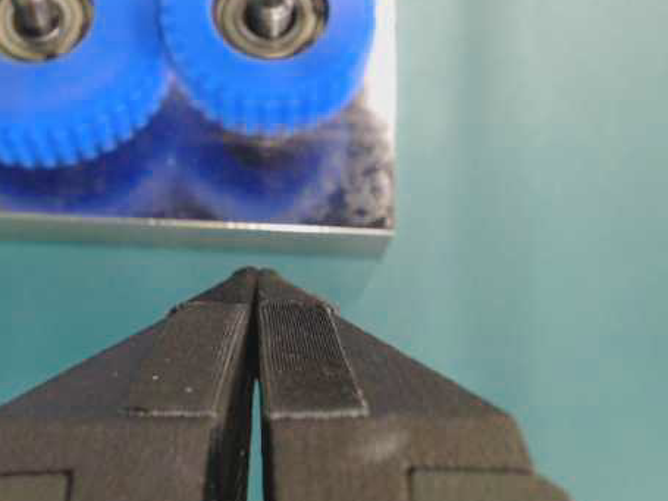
Query: the depth at the grey plate at (163, 225)? Measure in centimetres. Return JSON.
Result: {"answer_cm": 29.7}
Query: What depth would a depth sensor at the camera report for the small gear? Measure in centimetres. Return JSON.
Result: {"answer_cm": 25.5}
Query: What's the camera's distance to pixel (496, 68)? Measure in centimetres. Return JSON.
Result: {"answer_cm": 34.7}
